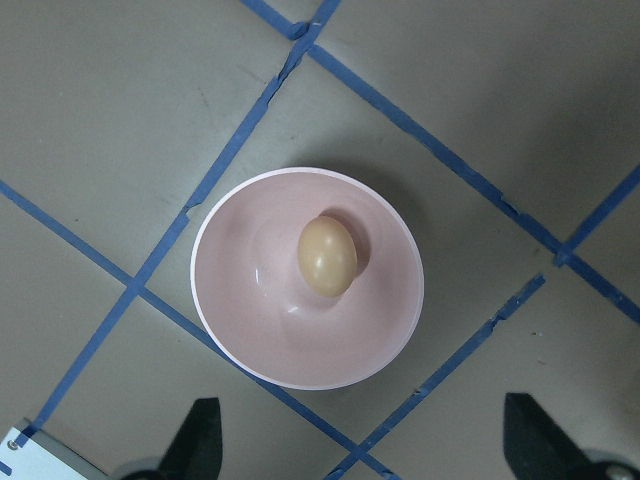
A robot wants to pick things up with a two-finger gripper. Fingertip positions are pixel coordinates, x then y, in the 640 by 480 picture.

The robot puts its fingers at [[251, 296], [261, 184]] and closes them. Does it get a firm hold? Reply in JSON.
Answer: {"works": false, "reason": "too_narrow"}

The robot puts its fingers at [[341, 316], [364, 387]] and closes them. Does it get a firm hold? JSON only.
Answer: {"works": true}

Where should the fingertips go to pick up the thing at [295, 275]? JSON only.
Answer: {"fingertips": [[202, 220], [310, 265]]}

